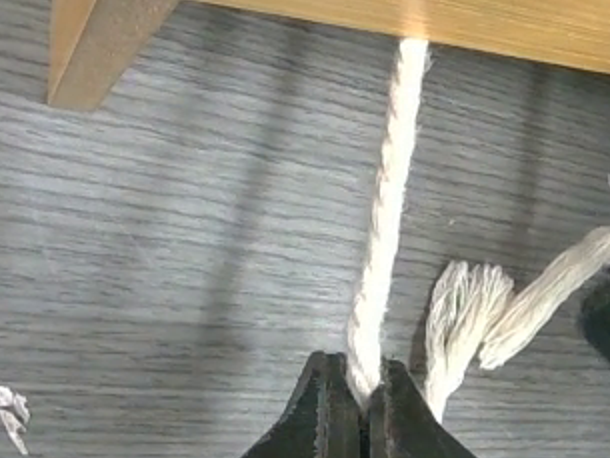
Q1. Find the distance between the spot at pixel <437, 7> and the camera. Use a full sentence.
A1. In camera coordinates, the spot at pixel <437, 7> has a depth of 127 mm.

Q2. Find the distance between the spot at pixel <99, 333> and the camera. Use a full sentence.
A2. In camera coordinates, the spot at pixel <99, 333> has a depth of 166 mm.

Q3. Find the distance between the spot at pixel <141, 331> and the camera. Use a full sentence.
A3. In camera coordinates, the spot at pixel <141, 331> has a depth of 169 mm.

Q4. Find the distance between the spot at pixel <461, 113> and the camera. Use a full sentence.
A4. In camera coordinates, the spot at pixel <461, 113> has a depth of 202 mm.

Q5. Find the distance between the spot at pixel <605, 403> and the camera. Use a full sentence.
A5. In camera coordinates, the spot at pixel <605, 403> has a depth of 217 mm.

